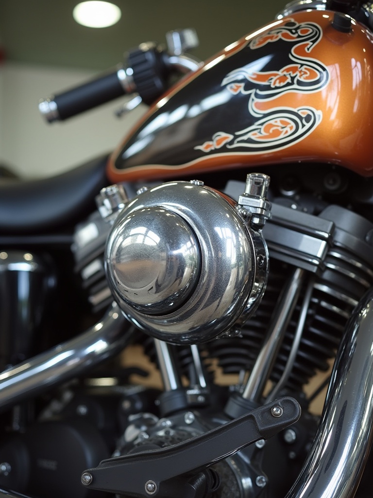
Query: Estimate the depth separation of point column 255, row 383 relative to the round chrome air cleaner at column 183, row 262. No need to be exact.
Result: 12 cm
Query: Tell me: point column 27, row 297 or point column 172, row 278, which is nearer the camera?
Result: point column 172, row 278
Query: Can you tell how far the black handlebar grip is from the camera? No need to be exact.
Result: 120 cm
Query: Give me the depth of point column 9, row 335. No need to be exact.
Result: 115 cm
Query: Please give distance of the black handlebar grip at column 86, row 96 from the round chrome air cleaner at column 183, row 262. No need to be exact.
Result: 51 cm
